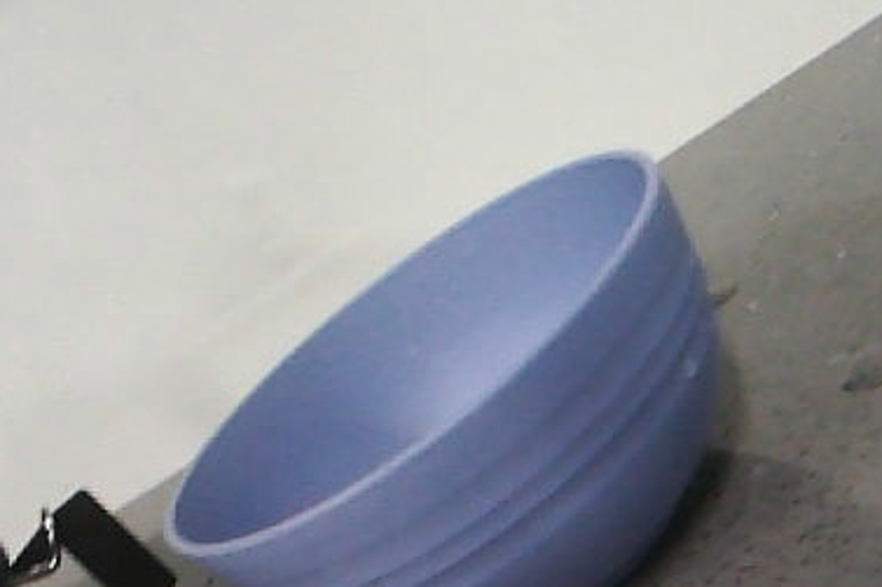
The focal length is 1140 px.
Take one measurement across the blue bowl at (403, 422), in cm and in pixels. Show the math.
Real size ≈ 12.4 cm
Edges: (201, 562), (679, 220)
Size in the image = √((679 - 201)² + (562 - 220)²) = 588 px
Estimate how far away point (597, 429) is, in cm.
22.5
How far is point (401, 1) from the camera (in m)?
0.53
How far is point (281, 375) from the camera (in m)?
0.34
